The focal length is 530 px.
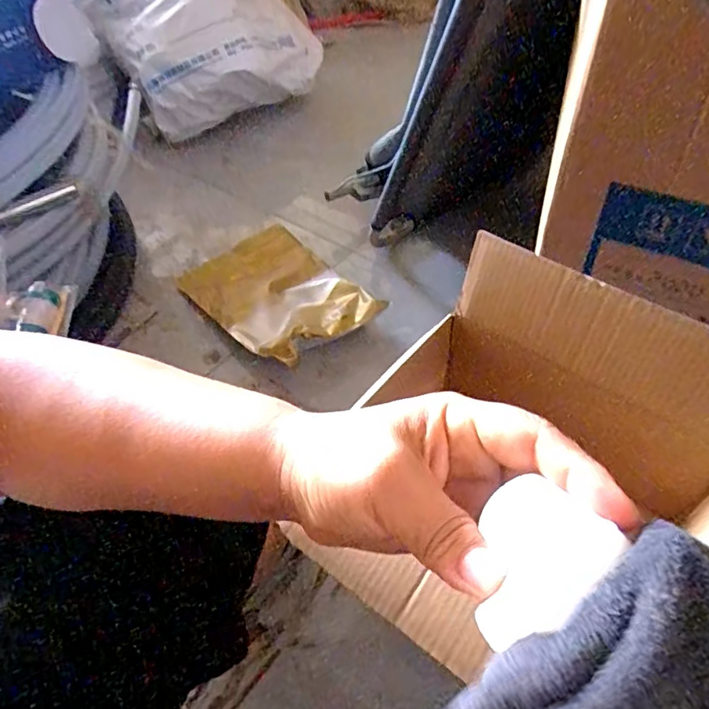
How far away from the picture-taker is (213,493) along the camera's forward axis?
230 millimetres

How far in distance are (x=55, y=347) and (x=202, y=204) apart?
1115 millimetres

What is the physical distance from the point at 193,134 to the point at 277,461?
1.373m

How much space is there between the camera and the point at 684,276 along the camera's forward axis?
643 mm

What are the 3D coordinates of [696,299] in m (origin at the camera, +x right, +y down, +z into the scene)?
(0.416, -0.067, 0.647)

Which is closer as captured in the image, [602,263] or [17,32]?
[602,263]

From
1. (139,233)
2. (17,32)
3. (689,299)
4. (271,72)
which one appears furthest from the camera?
(271,72)

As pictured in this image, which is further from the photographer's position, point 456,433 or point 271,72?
point 271,72

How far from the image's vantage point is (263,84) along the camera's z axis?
1.502 meters

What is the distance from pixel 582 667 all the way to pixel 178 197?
1304mm

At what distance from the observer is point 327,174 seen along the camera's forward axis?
6.374ft

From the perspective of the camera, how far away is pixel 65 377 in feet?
0.866

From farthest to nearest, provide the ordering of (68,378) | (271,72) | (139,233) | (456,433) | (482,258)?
(271,72), (139,233), (482,258), (68,378), (456,433)

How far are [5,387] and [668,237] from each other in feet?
2.210

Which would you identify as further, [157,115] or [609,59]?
[157,115]

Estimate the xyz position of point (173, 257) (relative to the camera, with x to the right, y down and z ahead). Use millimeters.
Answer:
(-472, -254, 1389)

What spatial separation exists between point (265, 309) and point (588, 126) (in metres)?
0.617

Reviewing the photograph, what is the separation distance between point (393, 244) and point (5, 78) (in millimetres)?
754

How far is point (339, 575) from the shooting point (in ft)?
1.472

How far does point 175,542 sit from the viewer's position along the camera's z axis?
38.6 cm

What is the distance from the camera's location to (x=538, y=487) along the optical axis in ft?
0.589

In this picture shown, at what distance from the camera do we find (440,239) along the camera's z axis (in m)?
1.177

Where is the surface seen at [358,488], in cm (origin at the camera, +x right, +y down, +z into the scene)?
(0.2, 4.7, 18.7)
